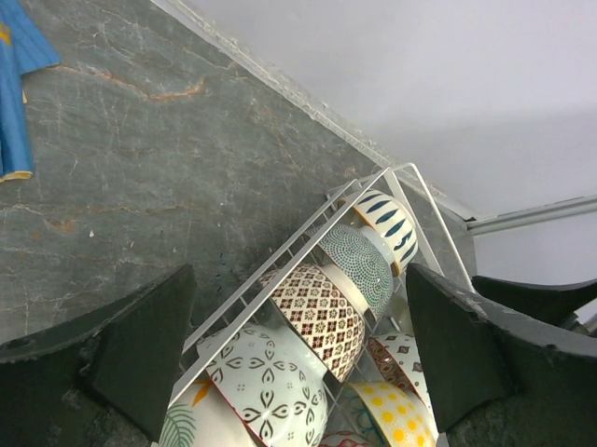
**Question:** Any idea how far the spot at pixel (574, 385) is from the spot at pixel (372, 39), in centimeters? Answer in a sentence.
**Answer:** Between the spot at pixel (574, 385) and the spot at pixel (372, 39), the distance is 43.3 cm.

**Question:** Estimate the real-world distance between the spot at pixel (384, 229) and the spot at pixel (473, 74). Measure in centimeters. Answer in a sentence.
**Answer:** The spot at pixel (384, 229) and the spot at pixel (473, 74) are 24.5 cm apart.

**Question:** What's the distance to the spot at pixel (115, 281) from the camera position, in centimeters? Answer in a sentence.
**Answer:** The spot at pixel (115, 281) sits 30.1 cm from the camera.

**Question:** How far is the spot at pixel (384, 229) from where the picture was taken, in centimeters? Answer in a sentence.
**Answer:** The depth of the spot at pixel (384, 229) is 37.9 cm.

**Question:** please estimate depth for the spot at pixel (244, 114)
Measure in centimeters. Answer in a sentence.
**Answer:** The spot at pixel (244, 114) lies at roughly 44.8 cm from the camera.

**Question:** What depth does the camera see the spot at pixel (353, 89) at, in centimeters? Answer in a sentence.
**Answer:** Looking through the camera, the spot at pixel (353, 89) is about 49.2 cm away.

